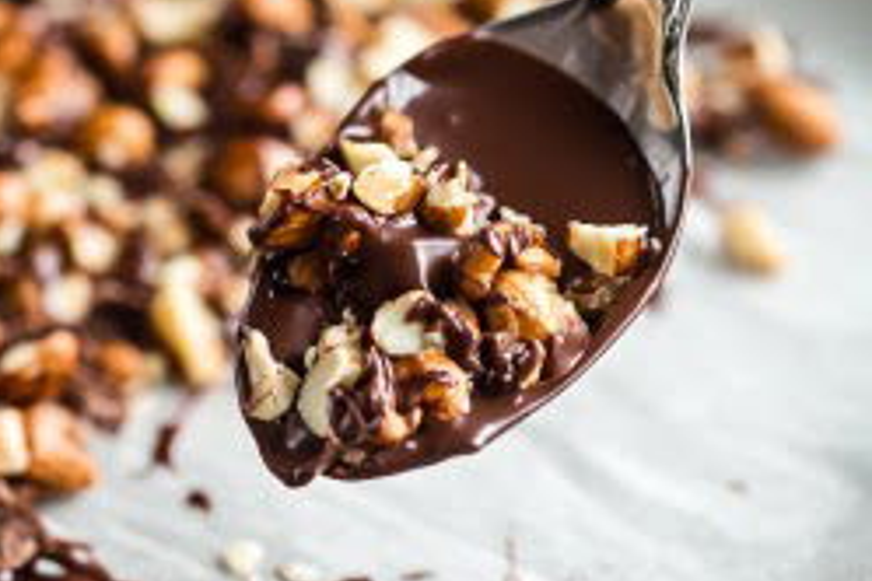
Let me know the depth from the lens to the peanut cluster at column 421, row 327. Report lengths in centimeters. approximately 56.1 centimeters
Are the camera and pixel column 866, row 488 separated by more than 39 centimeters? yes
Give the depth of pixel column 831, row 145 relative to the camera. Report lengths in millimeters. approximately 681 millimeters
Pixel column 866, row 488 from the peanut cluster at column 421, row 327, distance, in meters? approximately 0.091 meters
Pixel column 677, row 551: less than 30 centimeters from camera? no
